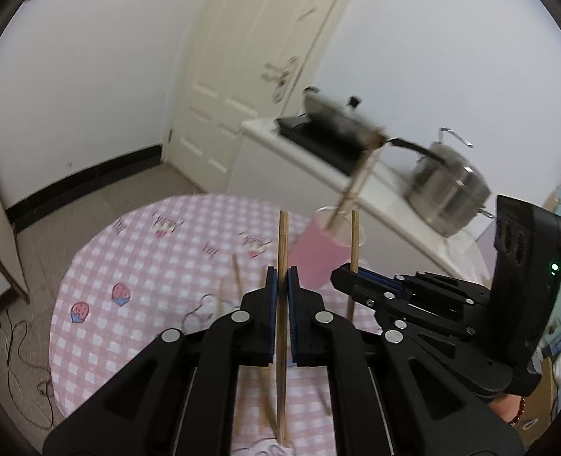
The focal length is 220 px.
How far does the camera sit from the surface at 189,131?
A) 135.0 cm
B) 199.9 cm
A
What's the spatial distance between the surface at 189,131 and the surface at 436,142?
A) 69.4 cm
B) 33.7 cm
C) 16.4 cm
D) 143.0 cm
D
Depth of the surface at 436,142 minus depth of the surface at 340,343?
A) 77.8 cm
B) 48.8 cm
B
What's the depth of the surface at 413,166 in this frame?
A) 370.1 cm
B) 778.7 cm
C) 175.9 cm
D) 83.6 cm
D
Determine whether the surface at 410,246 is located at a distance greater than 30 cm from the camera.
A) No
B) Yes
B
